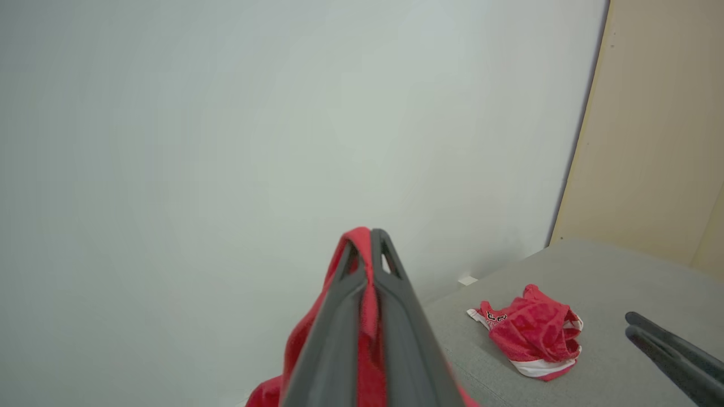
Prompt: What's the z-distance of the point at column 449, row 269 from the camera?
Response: Roughly 1029 millimetres

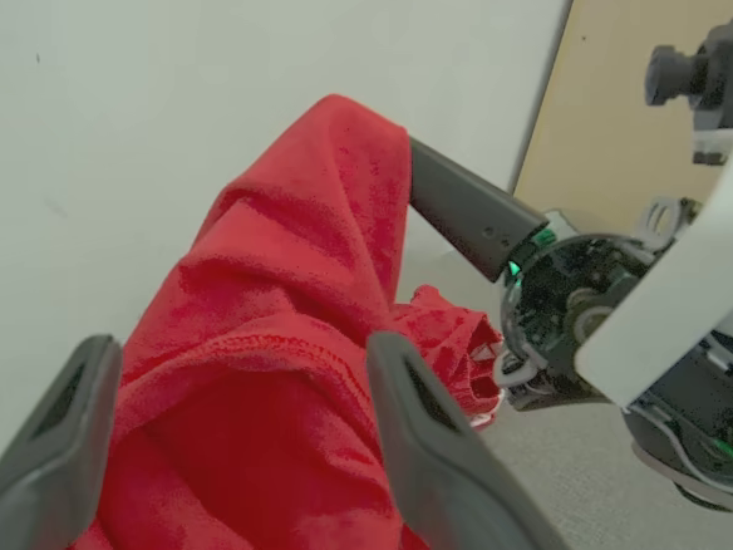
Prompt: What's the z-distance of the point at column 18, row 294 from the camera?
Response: Roughly 645 millimetres

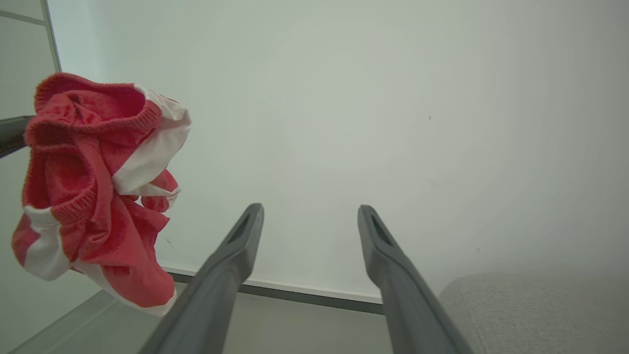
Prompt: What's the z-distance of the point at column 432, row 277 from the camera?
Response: Roughly 675 millimetres

